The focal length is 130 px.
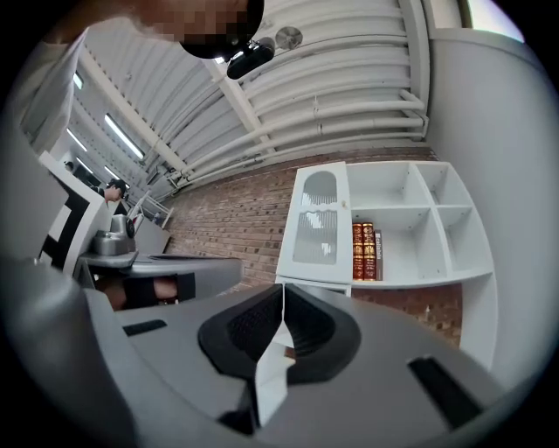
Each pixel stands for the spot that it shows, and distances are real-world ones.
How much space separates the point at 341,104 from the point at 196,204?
247.1cm

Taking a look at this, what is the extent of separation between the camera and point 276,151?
145.3cm

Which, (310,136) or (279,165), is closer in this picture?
(310,136)

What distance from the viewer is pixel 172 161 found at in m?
2.20

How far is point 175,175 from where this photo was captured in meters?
2.20

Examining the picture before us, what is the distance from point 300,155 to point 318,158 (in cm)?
23.9

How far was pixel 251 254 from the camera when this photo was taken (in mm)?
1031

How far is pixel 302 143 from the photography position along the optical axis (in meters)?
1.32

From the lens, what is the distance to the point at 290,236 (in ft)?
1.96

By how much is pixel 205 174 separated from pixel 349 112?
219.6 cm

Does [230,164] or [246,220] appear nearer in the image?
[246,220]

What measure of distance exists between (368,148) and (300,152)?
75.6 centimetres

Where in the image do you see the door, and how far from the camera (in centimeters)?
(316, 229), 57.3 centimeters

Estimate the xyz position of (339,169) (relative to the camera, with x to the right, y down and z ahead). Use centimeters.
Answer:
(32.3, -28.9, 69.4)

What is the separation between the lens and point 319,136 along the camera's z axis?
1168mm

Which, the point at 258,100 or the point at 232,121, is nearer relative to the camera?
the point at 258,100

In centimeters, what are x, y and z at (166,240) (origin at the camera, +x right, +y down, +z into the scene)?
(-195.1, 34.1, 177.2)

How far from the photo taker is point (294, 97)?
115.8 cm
